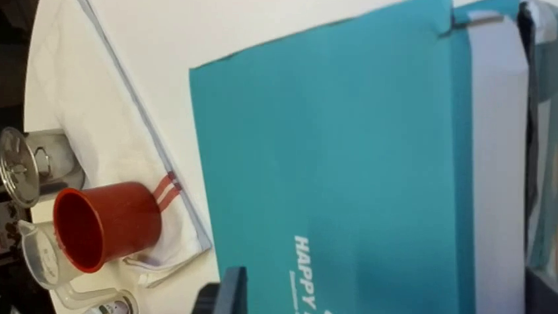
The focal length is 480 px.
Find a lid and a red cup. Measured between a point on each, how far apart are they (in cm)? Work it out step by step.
Lid: at (338, 137), depth ≈ 16.9 cm
Red cup: at (127, 217), depth ≈ 50.4 cm
Difference in the image plane ≈ 18.4 cm
Depth difference = 50.4 - 16.9 = 33.5 cm
Straight-line distance = √(difference in the image plane² + depth difference²) = √(18.4² + 33.5²) = 38.2 cm
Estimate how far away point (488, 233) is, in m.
0.144
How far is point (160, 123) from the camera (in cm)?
50.9
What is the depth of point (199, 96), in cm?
23.8
